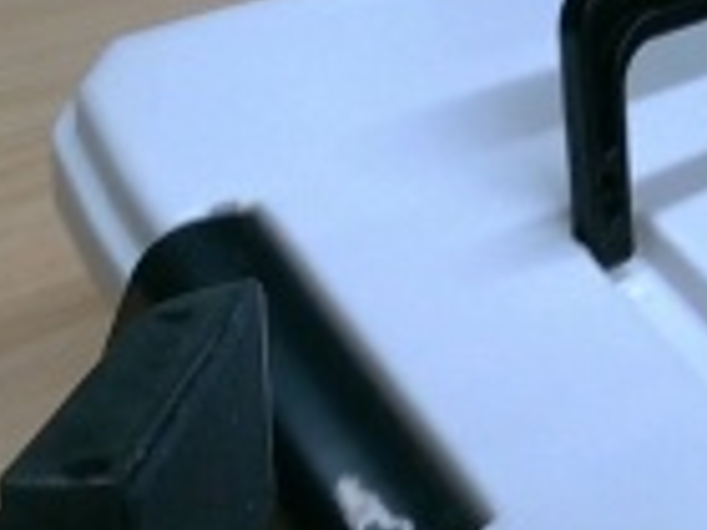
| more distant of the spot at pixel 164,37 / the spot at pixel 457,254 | the spot at pixel 164,37 |
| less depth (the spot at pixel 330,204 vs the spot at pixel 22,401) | the spot at pixel 330,204 |
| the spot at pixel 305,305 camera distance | 16.9 cm |
